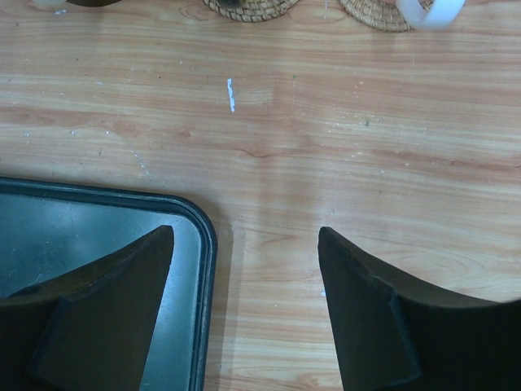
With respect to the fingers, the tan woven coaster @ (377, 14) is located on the right.
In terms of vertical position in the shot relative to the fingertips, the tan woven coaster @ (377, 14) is further up.
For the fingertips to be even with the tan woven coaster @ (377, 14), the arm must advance 7 inches.
